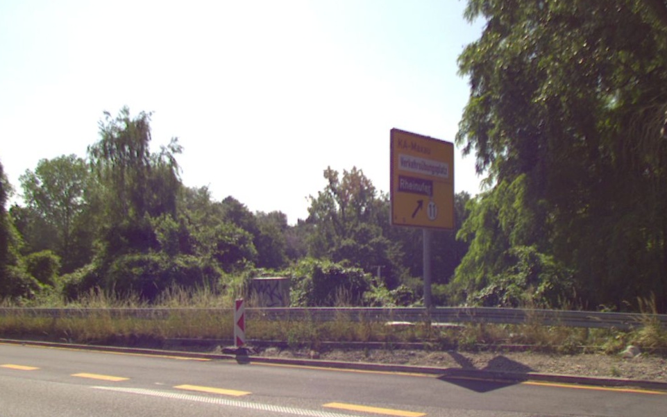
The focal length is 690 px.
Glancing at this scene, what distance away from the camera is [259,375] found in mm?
12100

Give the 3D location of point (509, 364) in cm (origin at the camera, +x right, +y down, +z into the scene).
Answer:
(316, 273, 1244)

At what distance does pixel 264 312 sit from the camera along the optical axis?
52.8 feet

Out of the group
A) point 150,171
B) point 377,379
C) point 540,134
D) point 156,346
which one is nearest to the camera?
point 377,379

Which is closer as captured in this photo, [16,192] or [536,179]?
[536,179]

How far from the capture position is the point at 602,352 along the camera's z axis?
12588mm

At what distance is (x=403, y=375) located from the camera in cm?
1182

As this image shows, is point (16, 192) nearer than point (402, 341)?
No

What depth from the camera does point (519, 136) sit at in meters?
22.1

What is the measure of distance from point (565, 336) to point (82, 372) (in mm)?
9265

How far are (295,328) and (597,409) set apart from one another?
849 cm

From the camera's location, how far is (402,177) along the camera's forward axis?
14.2 metres

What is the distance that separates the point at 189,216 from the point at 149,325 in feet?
42.2

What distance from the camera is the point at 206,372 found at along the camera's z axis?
12.7m

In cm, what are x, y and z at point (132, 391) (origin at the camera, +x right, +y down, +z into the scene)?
(-309, 273, 1028)

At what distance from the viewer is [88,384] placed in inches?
451

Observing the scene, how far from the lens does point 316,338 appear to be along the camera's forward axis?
15.1 metres

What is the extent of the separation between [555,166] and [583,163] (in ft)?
9.61

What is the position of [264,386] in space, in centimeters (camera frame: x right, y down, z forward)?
(-107, 272, 1060)

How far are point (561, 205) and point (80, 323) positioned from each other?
48.1 feet

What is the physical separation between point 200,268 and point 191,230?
2.54 m

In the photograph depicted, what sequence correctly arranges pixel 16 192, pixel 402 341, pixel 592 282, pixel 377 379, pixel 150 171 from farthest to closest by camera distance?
pixel 150 171 → pixel 16 192 → pixel 592 282 → pixel 402 341 → pixel 377 379

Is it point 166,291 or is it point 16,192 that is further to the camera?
point 16,192
